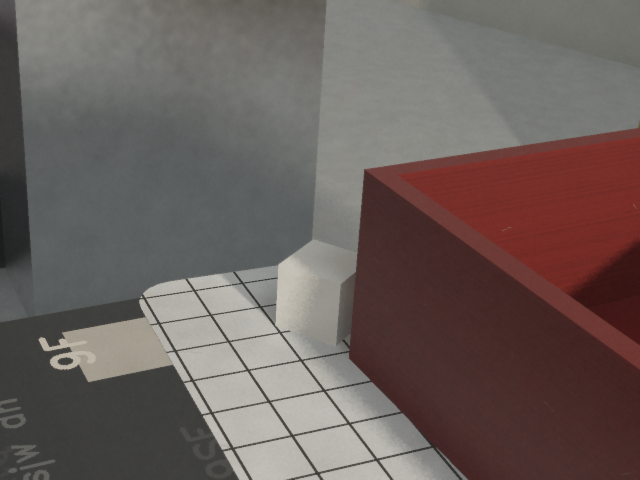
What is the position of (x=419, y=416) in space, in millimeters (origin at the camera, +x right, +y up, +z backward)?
(33, -58, -366)

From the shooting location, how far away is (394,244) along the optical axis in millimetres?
362

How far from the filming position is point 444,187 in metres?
0.38

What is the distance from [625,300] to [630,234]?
30 millimetres

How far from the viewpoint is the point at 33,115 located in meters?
1.92

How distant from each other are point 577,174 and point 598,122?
3.10 meters

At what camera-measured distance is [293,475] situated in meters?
0.34

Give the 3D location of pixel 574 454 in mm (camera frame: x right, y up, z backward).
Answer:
(68, -57, -295)

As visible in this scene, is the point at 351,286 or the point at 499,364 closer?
the point at 499,364

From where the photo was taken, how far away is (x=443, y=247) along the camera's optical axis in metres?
0.34

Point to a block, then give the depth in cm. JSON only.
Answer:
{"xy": [317, 292], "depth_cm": 40.7}

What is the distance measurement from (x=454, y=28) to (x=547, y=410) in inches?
162.35

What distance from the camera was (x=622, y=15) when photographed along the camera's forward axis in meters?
3.95

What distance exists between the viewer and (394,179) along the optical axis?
1.199 ft

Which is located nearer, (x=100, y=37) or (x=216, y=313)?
(x=216, y=313)

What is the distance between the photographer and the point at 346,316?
41.3 centimetres

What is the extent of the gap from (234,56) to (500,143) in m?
1.33
